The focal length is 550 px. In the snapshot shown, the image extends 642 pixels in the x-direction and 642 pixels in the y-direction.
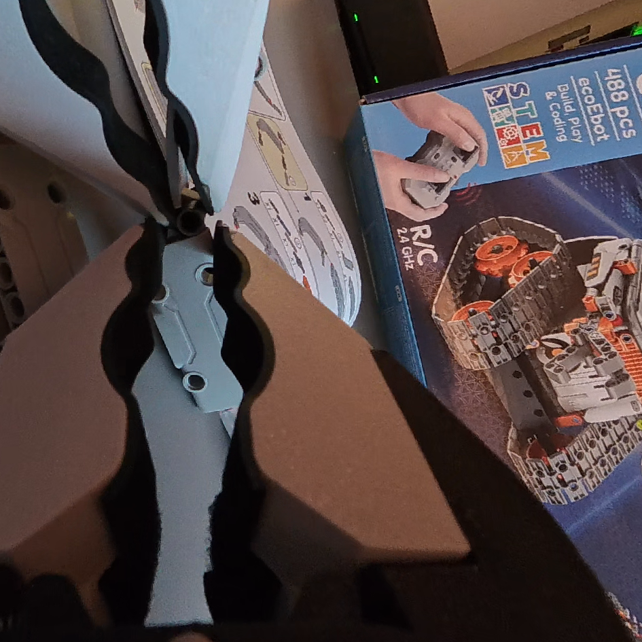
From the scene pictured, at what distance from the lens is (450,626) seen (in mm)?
63

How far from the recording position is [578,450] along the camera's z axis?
312 mm

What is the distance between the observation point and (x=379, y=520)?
7.2cm

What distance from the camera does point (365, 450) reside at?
8.1 cm

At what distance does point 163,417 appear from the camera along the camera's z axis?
154mm

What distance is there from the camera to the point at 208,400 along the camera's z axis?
0.533ft
